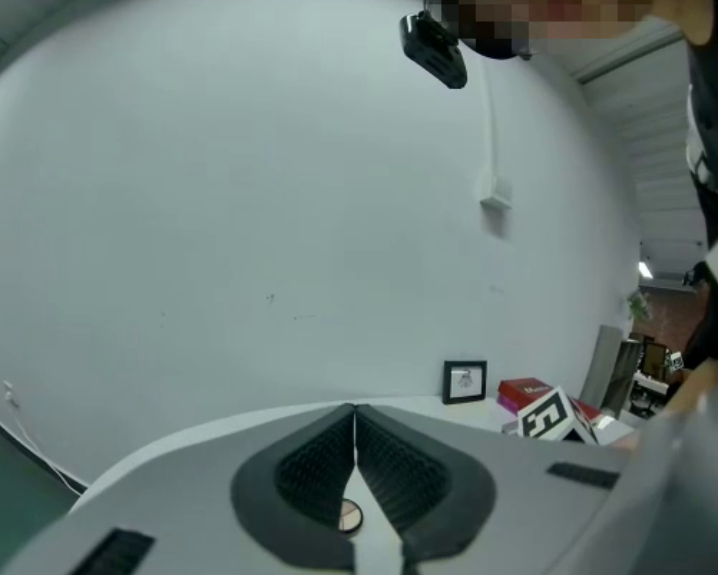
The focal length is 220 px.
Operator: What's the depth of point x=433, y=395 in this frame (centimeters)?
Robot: The camera is 53.6 cm from point x=433, y=395.
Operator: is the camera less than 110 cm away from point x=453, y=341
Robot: yes
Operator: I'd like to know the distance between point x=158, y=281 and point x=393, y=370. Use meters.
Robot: Around 0.577 m.
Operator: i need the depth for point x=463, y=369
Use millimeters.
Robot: Maybe 535 mm.
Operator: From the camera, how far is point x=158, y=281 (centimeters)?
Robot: 36.0 cm or so.
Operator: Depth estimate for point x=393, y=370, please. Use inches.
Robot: 19.7 in or so.
